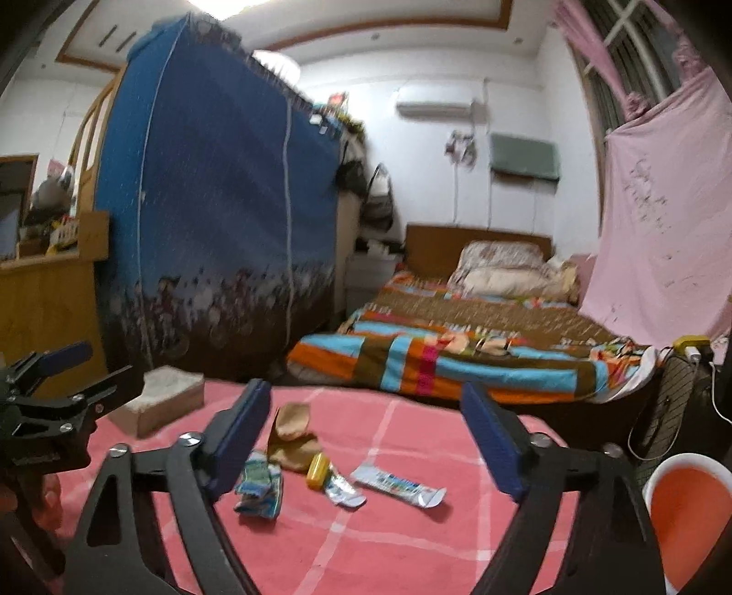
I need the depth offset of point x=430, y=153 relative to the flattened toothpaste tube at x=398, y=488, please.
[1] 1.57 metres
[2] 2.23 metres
2
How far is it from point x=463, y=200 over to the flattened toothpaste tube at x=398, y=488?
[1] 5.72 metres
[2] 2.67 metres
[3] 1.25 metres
2
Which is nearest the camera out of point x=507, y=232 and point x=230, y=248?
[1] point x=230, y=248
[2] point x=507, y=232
1
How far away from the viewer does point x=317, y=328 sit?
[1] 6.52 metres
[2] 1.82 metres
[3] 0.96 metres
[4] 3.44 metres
2
